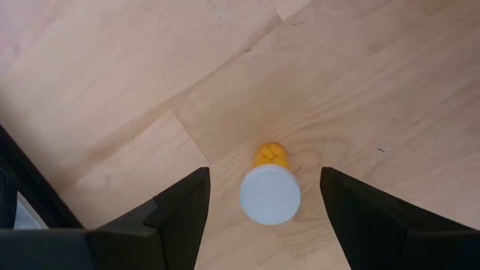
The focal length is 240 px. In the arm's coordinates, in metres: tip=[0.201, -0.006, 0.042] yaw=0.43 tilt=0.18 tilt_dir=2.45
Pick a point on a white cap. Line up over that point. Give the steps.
White cap: pixel (271, 196)
Where the gripper would land: (264, 179)
Offset right in the image: about 0.003 m
Offset up in the image: about -0.003 m
Image right, in the arm's axes = (cos(yaw), sin(yaw)) = (cos(0.43), sin(0.43)) = (0.909, 0.417)
Image up, in the arm's axes = (-sin(yaw), cos(yaw)) = (-0.417, 0.909)
Move = offset right * image right + offset up * image up = 0.003 * (0.909, 0.417) + (-0.003) * (-0.417, 0.909) = (0.004, -0.001) m
New position = tip + move = (0.201, -0.006) + (0.004, -0.001) = (0.205, -0.007) m
Distance to move = sqrt(0.004^2 + (-0.001)^2) = 0.004 m
Lined up to begin with (within 0.02 m)? 0.004 < 0.02, so yes
